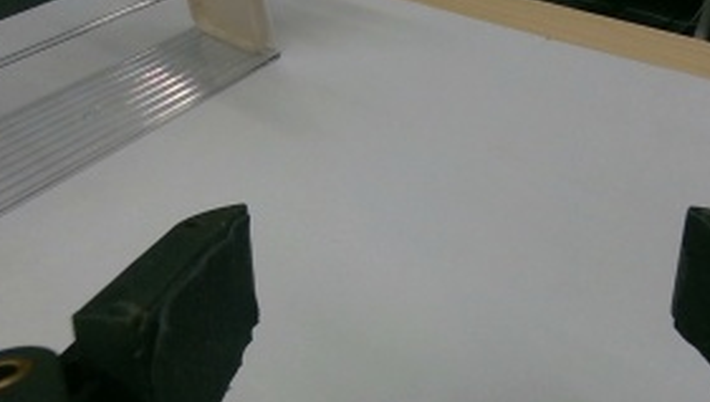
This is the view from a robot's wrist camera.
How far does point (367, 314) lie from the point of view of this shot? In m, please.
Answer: approx. 0.233 metres
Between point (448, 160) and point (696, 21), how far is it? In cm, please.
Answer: approx. 160.6 centimetres
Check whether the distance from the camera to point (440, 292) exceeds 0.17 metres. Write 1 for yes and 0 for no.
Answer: 1
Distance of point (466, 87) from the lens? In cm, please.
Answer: approx. 35.0 centimetres
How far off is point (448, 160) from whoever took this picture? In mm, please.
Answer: approx. 299 millimetres
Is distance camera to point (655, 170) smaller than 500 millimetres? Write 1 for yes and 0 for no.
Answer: 1
